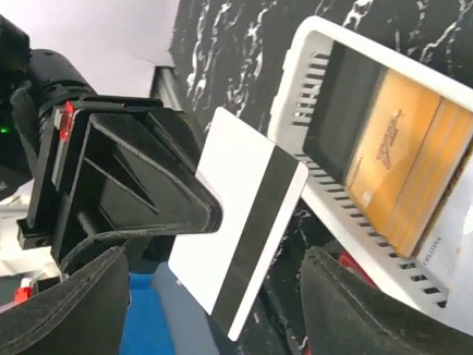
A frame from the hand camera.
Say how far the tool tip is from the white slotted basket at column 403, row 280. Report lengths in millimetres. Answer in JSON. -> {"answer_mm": 138}
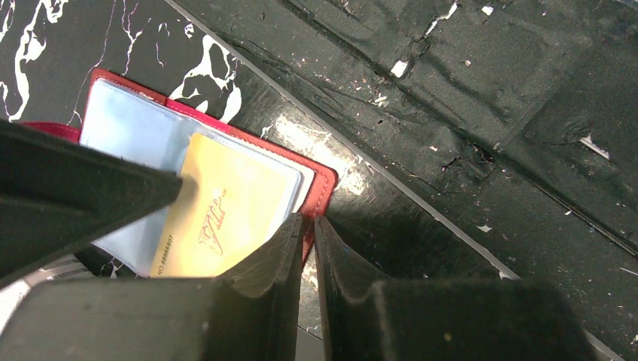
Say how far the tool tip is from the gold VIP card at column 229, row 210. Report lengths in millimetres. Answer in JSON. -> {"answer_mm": 40}
